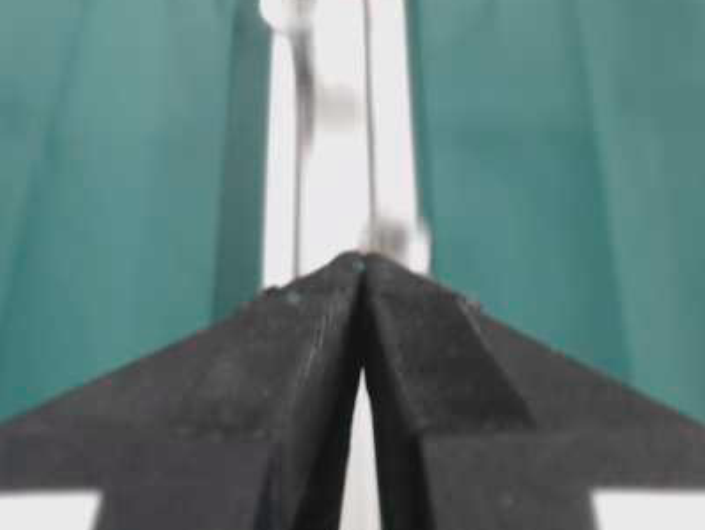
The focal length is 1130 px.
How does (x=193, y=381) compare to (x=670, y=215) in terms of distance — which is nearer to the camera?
(x=193, y=381)

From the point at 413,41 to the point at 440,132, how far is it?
62mm

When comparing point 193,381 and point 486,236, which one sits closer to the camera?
point 193,381

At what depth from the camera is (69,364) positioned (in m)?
0.44

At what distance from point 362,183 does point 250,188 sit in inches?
1.93

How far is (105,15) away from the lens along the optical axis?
0.56 meters

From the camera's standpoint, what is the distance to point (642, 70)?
0.54 meters

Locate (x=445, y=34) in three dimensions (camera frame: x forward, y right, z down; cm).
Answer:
(55.2, 4.6, -11.3)

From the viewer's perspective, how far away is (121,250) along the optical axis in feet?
1.54

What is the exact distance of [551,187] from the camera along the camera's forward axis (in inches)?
19.35

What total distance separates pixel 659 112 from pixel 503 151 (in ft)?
0.26

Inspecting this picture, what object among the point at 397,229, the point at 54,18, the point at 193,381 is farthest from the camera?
the point at 54,18

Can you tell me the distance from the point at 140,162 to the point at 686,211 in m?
0.24

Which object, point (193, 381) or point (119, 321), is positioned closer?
point (193, 381)

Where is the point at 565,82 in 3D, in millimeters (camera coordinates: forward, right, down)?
(531, 101, -86)

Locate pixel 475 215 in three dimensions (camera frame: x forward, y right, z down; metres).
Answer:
(0.482, 0.053, -0.021)

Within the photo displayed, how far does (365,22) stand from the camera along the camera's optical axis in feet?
1.81

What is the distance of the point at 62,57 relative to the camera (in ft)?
1.78

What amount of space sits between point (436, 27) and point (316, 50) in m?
0.06

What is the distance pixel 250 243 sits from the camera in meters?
0.47

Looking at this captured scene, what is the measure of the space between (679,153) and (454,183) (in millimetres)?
104

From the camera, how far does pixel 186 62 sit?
1.774 feet

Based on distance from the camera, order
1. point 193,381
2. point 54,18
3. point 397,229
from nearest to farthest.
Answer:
point 193,381 < point 397,229 < point 54,18
